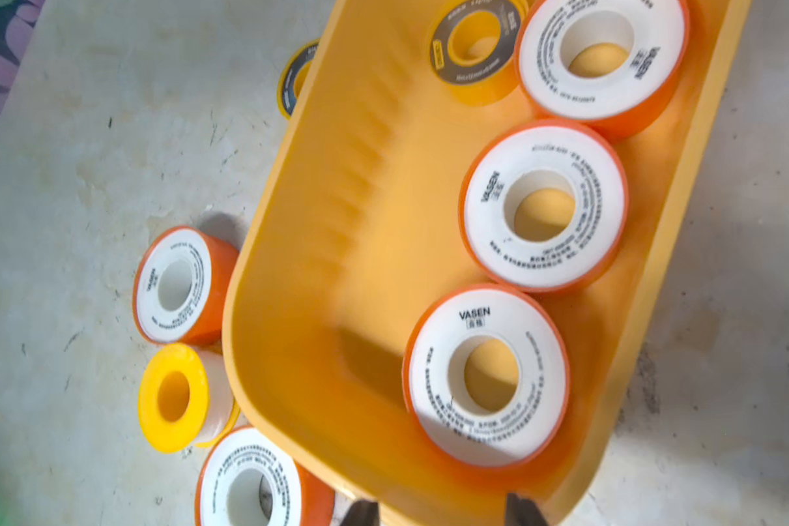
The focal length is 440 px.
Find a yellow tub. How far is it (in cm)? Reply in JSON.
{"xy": [354, 253], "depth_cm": 23.8}
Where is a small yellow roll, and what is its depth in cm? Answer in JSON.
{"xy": [184, 388], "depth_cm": 26.1}
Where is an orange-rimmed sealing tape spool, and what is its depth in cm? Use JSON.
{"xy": [184, 272], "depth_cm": 27.7}
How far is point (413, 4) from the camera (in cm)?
22.4
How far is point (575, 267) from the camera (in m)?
0.174
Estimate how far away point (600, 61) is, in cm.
20.5
